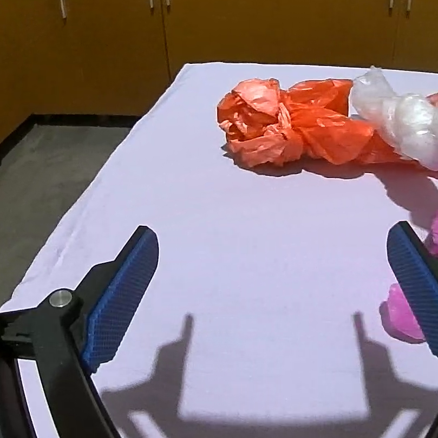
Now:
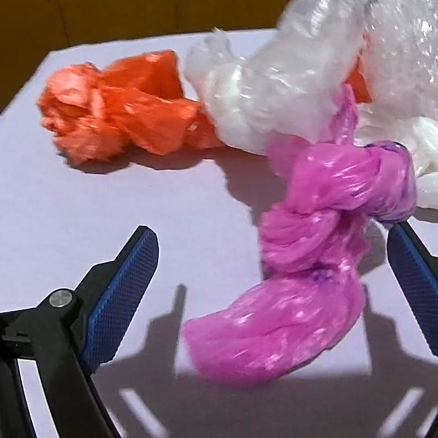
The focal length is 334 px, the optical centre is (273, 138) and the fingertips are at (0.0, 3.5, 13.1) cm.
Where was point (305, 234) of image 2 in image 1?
out of view
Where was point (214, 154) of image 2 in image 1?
[375, 168]
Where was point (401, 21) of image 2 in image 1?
out of view
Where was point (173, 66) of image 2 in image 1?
[347, 93]
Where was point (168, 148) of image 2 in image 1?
[344, 159]
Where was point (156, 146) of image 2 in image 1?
[334, 156]
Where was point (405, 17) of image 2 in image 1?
out of view
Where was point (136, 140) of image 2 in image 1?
[316, 150]
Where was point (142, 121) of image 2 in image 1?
[331, 134]
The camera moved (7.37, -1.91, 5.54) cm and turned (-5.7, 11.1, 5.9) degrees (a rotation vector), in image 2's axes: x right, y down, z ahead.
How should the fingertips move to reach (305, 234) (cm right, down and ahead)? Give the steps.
Same point in image 1: out of view, so can't triangulate
Depth by eye: about 12.0 cm
Right of the camera: about 1.2 cm
Down from the camera: about 3.6 cm
Offset = (right, down, depth) - fingertips = (1.2, 3.6, 12.0) - (0.0, 3.5, 13.1) = (1.2, 0.1, -1.1) cm
Between the fingers? yes
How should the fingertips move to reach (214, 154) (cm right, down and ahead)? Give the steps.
Same point in image 1: (375, 168)
Lens distortion: small
Corrected for the turn = (375, 168) rotated by (5.7, -11.1, -5.9) degrees = (308, 127)
Disparity in x = 308 - 214 = 94 px
Pixels from centre = 308 - 273 = 35 px
Depth = (focal length * move right - pixels from centre * move ahead) / disparity = (334 * 7.37 - 35 * 5.54) / 94 = (2461.58 - 193.9) / 94 = 2267.68 / 94 = 24.1 cm
Right of the camera = (x - centre x) * depth / focal length = (214 - 273) * 24.1 / 334 = -4.3 cm
Down from the camera = (y - centre y) * depth / focal length = (154 - 138) * 24.1 / 334 = 1.2 cm
Offset = (right, down, depth) - fingertips = (-4.3, 1.2, 24.1) - (0.0, 3.5, 13.1) = (-4.3, -2.3, 11.0) cm
Between the fingers? no
